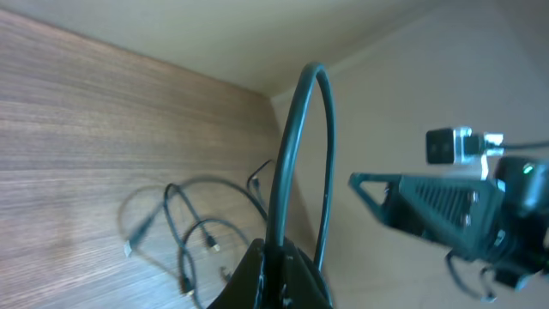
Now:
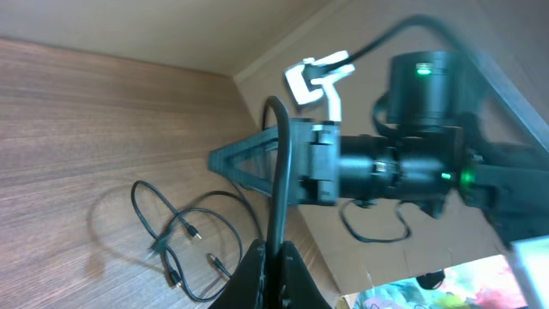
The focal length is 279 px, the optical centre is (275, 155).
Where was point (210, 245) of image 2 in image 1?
[224, 259]
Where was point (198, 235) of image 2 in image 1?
[216, 247]
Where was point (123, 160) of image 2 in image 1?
[160, 161]
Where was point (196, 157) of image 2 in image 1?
[223, 169]
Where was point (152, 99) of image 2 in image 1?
[194, 108]
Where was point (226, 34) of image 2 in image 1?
[273, 58]
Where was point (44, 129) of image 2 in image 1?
[97, 121]
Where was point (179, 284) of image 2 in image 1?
[190, 293]
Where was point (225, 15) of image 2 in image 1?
[276, 41]
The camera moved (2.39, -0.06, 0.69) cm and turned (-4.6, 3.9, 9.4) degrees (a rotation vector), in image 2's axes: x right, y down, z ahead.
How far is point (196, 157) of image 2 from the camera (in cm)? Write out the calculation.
Same point in image 1: (223, 169)
Lens distortion: small
Without the rotation = (223, 169) rotated by (4.6, -3.9, -9.4) degrees = (204, 157)
Parallax in x = 204 - 196 = 8 px, too small to triangulate
Estimated depth: about 62.7 cm
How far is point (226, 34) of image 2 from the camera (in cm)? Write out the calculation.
Same point in image 1: (273, 58)
Lens distortion: small
Without the rotation = (273, 58) rotated by (4.6, -3.9, -9.4) degrees = (235, 35)
Parallax in x = 235 - 226 = 9 px, too small to triangulate
Estimated depth: about 68.8 cm
